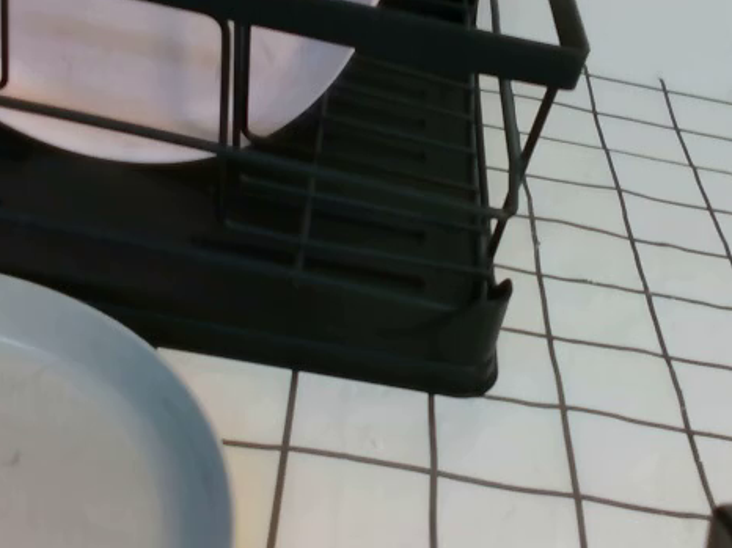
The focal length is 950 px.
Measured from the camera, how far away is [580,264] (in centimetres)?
40.9

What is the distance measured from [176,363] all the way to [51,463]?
2.25 inches

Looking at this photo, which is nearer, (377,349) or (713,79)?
(377,349)

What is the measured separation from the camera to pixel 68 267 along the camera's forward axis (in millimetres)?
314

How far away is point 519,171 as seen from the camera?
31.2cm

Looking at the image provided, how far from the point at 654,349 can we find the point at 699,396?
0.026 m

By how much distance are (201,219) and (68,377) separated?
0.081 m

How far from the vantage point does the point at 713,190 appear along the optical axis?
0.482 metres

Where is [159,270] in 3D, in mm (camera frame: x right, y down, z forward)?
(-68, -1, 316)

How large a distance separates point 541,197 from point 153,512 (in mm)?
251

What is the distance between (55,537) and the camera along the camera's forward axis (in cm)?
25.4

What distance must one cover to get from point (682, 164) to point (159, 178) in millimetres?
278

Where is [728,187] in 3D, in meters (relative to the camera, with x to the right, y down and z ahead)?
(0.185, -0.044, 0.486)

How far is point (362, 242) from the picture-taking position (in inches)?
13.94

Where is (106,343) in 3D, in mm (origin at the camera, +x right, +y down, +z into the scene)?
(-79, 21, 292)

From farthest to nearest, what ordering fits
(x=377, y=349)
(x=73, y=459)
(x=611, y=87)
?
(x=611, y=87) > (x=377, y=349) > (x=73, y=459)

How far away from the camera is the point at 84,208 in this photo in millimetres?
338

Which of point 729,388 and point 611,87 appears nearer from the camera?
point 729,388

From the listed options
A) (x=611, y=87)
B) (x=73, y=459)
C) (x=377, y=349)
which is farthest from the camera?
(x=611, y=87)

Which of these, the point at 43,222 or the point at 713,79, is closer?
the point at 43,222

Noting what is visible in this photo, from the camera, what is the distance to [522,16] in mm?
537

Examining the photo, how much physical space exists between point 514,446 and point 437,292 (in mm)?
61

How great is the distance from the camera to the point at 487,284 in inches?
13.17
